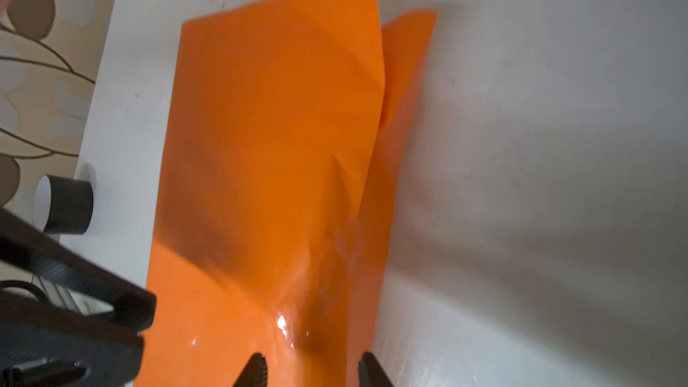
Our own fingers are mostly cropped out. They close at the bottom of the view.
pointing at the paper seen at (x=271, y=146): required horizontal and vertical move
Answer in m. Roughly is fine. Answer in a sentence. Move 0.02 meters to the left and 0.06 meters up.
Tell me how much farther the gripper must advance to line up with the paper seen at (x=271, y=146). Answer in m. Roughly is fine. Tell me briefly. Approximately 0.07 meters.
